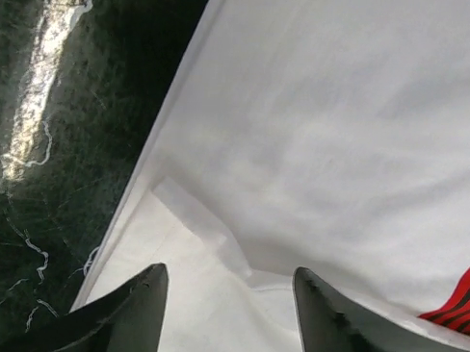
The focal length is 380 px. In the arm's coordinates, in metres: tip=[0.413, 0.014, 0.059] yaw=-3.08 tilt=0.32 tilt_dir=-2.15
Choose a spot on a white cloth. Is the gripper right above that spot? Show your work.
White cloth: at (347, 135)
Where the gripper would land: (213, 213)
Offset right in the picture ≈ 0.061 m
Offset up in the picture ≈ 0.038 m
Picture right, in the arm's axes = (cos(yaw), sin(yaw)) = (cos(-3.08), sin(-3.08)) = (-0.998, -0.062)
Picture up, in the arm's axes = (-sin(yaw), cos(yaw)) = (0.062, -0.998)
Move = offset right · picture right + offset up · picture up = 0.061 · (-0.998, -0.062) + 0.038 · (0.062, -0.998) = (-0.059, -0.042) m
Target = tip + move = (0.413, 0.014) + (-0.059, -0.042) = (0.354, -0.028) m
Length of the move = √((-0.059)² + (-0.042)²) = 0.072 m
Lined up (within 0.02 m)? 0.072 ≥ 0.02, so no
